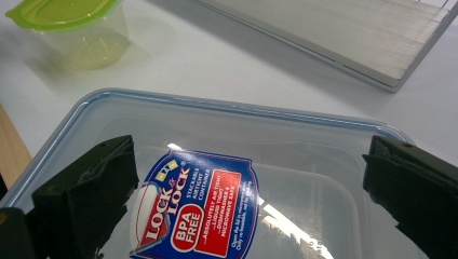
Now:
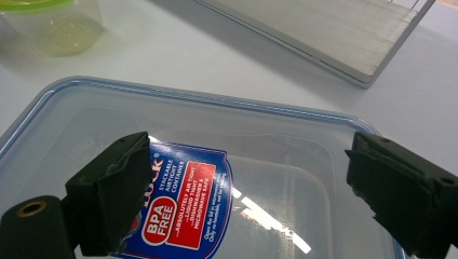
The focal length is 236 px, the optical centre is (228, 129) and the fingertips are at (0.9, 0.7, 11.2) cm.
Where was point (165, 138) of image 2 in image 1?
[191, 147]
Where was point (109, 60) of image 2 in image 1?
[135, 72]
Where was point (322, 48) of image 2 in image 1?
[345, 52]
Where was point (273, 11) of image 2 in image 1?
[294, 17]
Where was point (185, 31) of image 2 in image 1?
[205, 41]
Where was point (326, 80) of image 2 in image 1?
[350, 85]
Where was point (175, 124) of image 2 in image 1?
[198, 132]
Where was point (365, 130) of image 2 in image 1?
[395, 136]
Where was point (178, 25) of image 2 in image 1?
[199, 35]
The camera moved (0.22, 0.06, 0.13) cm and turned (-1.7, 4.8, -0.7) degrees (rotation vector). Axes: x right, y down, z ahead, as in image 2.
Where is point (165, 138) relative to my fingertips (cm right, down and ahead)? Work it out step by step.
In image 1: (191, 147)
Lens distortion: small
With the camera's turn undone = (191, 147) rotated by (1.7, -4.8, 0.7) degrees = (170, 140)
Disparity in x = 170 − 165 = 5 px, too small to triangulate
Depth ≈ 20.2 cm
Right of the camera = (x − centre x) × depth ÷ focal length = (165 − 228) × 20.2 ÷ 236 = -5.4 cm
Down from the camera = (y − centre y) × depth ÷ focal length = (138 − 129) × 20.2 ÷ 236 = 0.8 cm
Offset = (right, down, depth) − fingertips = (-5.4, 0.8, 20.2) − (0.9, 0.7, 11.2) = (-6.3, 0.1, 9.0) cm
If I closed now, would that point be between the fingertips? no
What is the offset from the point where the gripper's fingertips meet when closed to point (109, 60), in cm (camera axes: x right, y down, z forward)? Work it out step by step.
In image 1: (135, 72)
Lens distortion: small
With the camera's turn undone = (135, 72) rotated by (1.7, -4.8, 0.7) degrees = (111, 61)
Disparity in x = 111 − 109 = 2 px, too small to triangulate
Depth ≈ 25.2 cm
Right of the camera = (x − centre x) × depth ÷ focal length = (109 − 228) × 25.2 ÷ 236 = -12.7 cm
Down from the camera = (y − centre y) × depth ÷ focal length = (60 − 129) × 25.2 ÷ 236 = -7.4 cm
Offset = (right, down, depth) − fingertips = (-12.7, -7.4, 25.2) − (0.9, 0.7, 11.2) = (-13.6, -8.1, 14.0) cm
If I closed now, would that point be between the fingertips? no
